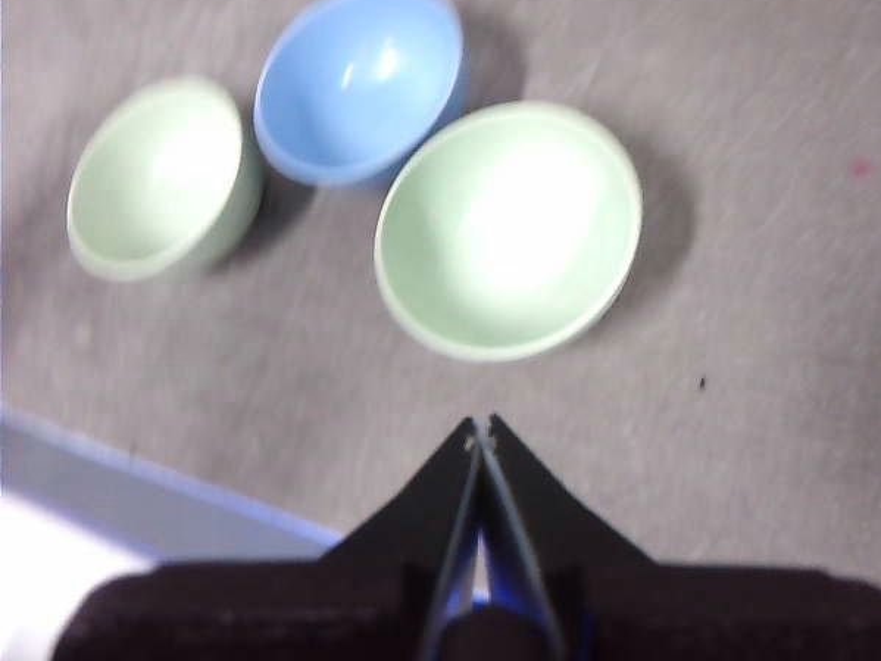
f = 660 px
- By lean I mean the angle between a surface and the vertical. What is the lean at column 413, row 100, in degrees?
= 81
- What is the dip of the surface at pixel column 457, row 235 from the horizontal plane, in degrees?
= 33
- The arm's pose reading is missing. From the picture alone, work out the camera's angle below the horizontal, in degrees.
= 62
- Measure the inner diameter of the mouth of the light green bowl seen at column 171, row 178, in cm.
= 13
